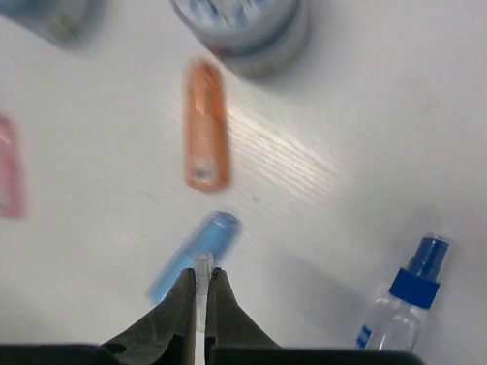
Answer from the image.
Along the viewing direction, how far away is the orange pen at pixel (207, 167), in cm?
~24.6 centimeters

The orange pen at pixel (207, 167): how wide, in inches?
~1.0 inches

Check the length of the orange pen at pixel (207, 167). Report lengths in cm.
~8.3 centimeters

